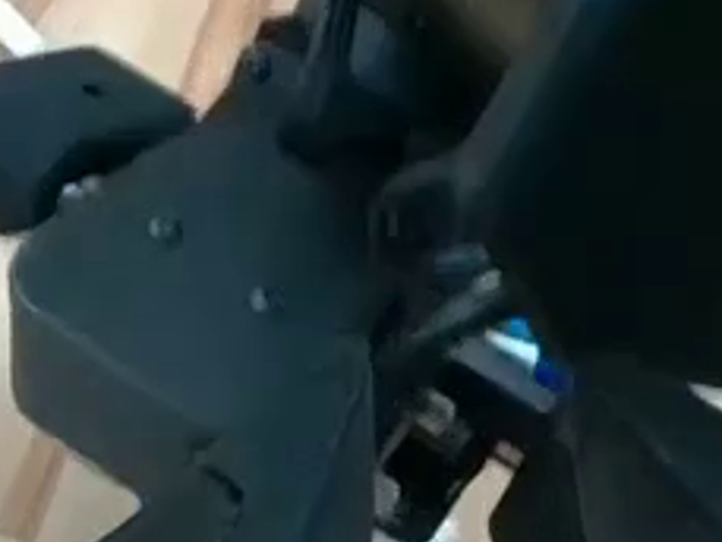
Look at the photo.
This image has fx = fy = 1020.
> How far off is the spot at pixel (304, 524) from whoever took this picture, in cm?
6.8cm
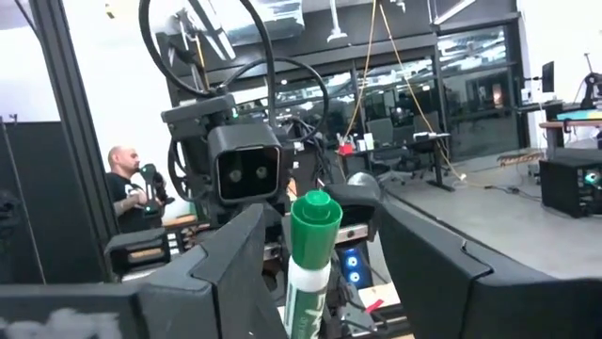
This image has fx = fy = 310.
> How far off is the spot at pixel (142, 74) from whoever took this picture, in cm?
336.0cm
